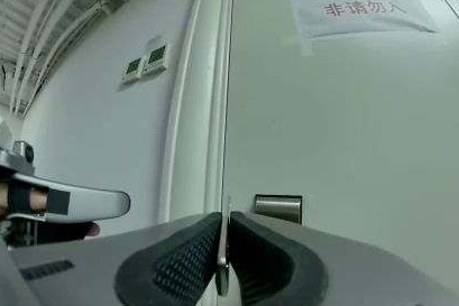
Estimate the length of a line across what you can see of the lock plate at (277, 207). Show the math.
Physical size ≈ 6.7 cm
Edges: (253, 208), (301, 209)
Apparent size = √((301 − 253)² + (209 − 208)²) = 48 px
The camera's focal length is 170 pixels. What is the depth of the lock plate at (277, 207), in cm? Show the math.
Depth = focal length × physical size / apparent size = 170 × 6.7 / 48 = 23.7 cm
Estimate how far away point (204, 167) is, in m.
0.291
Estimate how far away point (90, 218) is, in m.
0.107
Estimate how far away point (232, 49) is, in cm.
34.8
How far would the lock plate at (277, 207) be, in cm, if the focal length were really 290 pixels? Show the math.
Depth = focal length × physical size / apparent size = 290 × 6.7 / 48 = 40.5 cm
